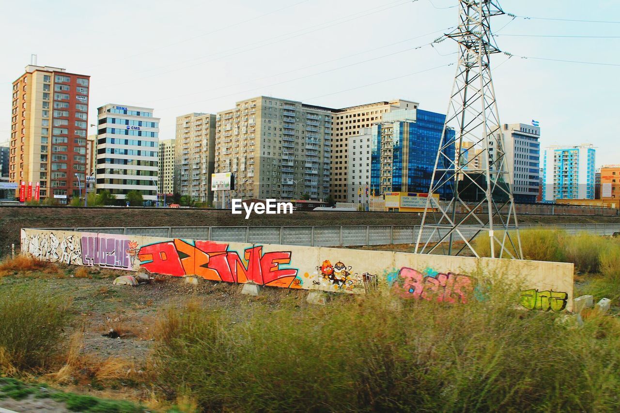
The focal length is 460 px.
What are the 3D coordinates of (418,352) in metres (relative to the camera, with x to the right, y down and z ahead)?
(1.30, 1.75, 5.55)

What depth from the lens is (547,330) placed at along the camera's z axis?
571cm

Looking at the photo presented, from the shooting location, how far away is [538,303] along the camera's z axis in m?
11.1

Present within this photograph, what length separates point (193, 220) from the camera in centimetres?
3925

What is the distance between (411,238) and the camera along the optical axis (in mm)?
35344

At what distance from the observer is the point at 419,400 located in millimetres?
5383

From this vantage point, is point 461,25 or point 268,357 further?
point 461,25

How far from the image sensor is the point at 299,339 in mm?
5754

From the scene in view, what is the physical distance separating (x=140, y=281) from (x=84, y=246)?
5301mm

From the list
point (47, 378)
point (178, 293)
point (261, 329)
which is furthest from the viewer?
point (178, 293)

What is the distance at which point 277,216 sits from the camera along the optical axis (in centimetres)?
4528

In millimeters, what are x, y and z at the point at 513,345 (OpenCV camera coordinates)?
(2385, 1634, 5422)

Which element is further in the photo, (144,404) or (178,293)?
(178,293)

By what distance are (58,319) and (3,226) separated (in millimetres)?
25153

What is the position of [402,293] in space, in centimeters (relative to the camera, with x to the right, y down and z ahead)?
(124, 116, 621)

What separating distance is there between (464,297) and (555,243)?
70.9ft

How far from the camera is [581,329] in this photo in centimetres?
563

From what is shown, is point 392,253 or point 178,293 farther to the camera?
point 178,293

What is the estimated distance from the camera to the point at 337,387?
17.9 feet

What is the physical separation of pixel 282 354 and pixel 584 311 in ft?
24.9

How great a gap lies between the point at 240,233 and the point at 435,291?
75.4 ft

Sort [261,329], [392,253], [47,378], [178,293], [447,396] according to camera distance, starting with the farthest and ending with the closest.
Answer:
[178,293], [392,253], [47,378], [261,329], [447,396]

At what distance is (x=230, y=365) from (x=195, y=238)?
68.7 ft
